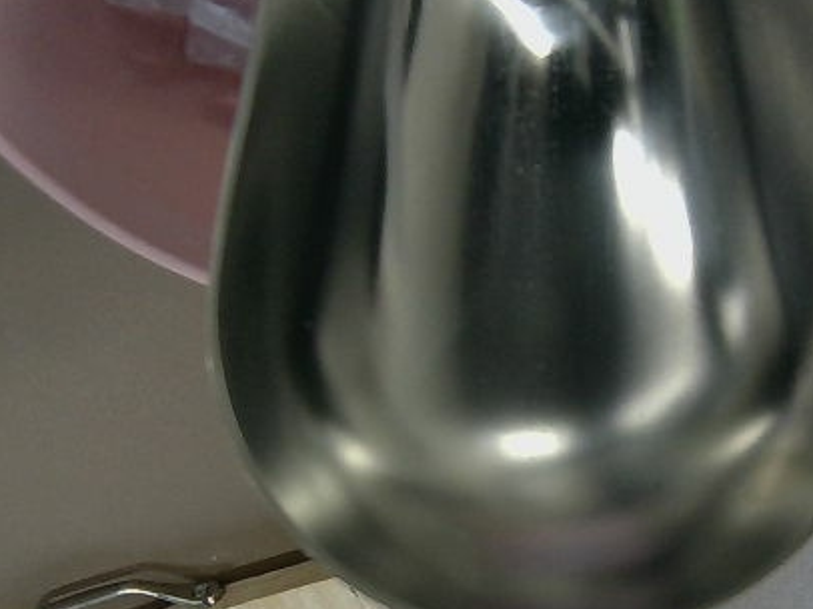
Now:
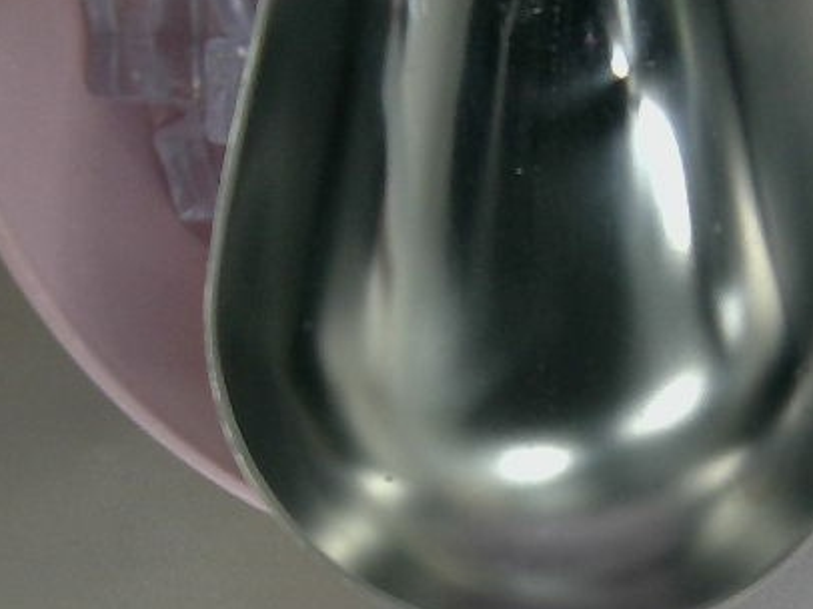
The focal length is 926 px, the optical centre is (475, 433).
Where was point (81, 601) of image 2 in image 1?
[4, 286]
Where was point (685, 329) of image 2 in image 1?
moved
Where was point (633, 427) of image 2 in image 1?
moved
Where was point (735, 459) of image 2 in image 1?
moved
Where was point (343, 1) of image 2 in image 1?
moved
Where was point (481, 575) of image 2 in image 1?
moved
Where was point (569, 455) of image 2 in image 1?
moved
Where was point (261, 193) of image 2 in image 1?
on the gripper
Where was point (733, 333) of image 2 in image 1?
moved
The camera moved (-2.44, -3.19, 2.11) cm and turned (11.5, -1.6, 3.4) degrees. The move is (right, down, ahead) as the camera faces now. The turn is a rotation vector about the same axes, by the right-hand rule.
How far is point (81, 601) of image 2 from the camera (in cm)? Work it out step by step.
Same point in image 1: (4, 286)
Lens distortion: small
Corrected for the turn = (4, 286) rotated by (-11.5, 1.6, -3.4) degrees = (38, 500)
Shift in y = 500 - 601 = -101 px
Pixels from centre = 500 - 433 = 67 px
Depth = (focal length * move down - pixels from centre * move ahead) / shift = (926 * (-3.19) - 67 * 2.11) / (-101) = (-2953.94 - 141.37) / (-101) = -3095.31 / (-101) = 30.6 cm
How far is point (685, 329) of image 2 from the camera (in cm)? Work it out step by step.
Same point in image 1: it moved, so can't triangulate
Depth by eye ≈ 14.7 cm
